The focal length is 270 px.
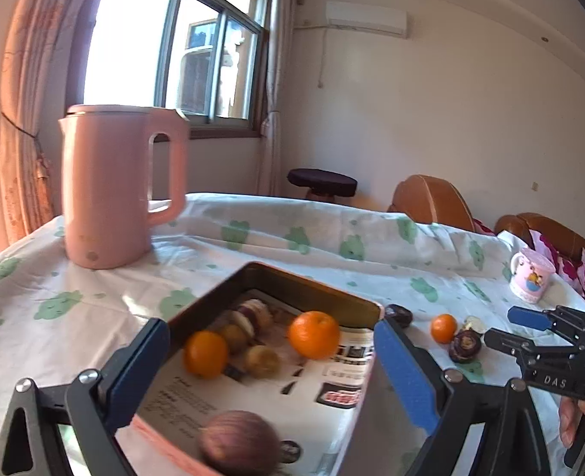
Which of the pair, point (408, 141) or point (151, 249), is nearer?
point (151, 249)

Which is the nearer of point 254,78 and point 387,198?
point 254,78

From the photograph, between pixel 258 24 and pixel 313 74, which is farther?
pixel 313 74

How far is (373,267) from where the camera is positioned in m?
0.394

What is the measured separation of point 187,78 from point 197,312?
5.513 feet

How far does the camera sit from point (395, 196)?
82.86 inches

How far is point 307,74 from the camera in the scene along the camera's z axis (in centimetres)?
225.3

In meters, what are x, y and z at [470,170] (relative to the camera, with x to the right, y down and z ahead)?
(1.752, -0.669, 2.082)

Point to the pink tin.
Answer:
[347, 422]

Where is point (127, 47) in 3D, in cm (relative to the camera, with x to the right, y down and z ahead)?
(-77.6, -95.1, 83.7)

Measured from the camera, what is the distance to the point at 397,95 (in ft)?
6.846

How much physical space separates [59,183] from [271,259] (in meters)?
0.922

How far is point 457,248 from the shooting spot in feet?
1.471

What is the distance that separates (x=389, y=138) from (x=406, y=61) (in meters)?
0.835

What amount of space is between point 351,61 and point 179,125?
249.4 cm

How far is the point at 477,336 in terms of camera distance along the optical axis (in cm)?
22.9

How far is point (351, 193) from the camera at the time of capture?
2131 millimetres

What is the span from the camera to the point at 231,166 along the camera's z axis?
195.3 cm

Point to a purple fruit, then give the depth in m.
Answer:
(240, 445), 0.099 m
